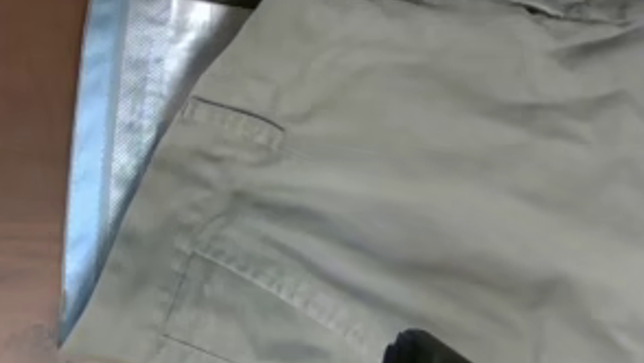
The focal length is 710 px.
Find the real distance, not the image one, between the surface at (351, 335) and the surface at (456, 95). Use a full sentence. The straight-line distance between the surface at (351, 335) and the surface at (456, 95) is 5.3 in.
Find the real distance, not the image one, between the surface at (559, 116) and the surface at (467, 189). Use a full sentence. The straight-line distance between the surface at (559, 116) and the surface at (467, 189) is 2.6 in.
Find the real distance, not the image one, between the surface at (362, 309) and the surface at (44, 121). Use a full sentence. The straight-line distance between the surface at (362, 309) and the surface at (44, 121) is 7.2 in.
